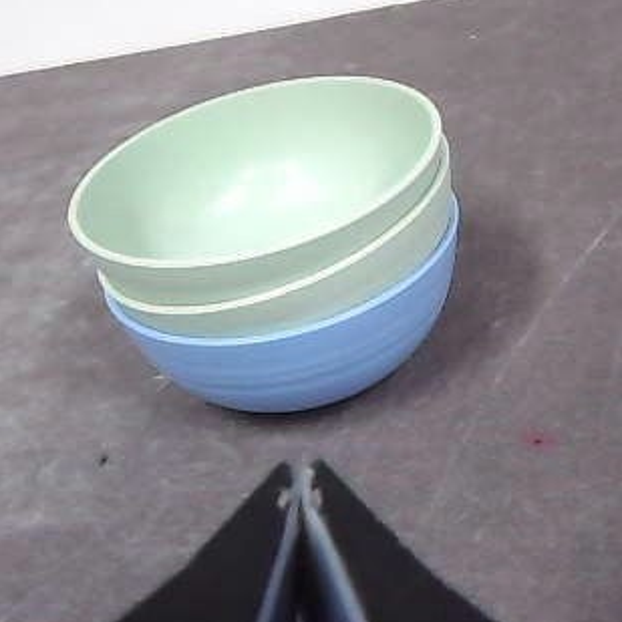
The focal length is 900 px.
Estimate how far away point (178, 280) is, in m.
0.278
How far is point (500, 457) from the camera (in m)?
0.298
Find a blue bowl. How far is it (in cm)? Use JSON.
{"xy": [311, 365], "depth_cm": 29.7}
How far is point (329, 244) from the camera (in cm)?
27.4
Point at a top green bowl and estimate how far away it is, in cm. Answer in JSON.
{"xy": [260, 184], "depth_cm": 38.5}
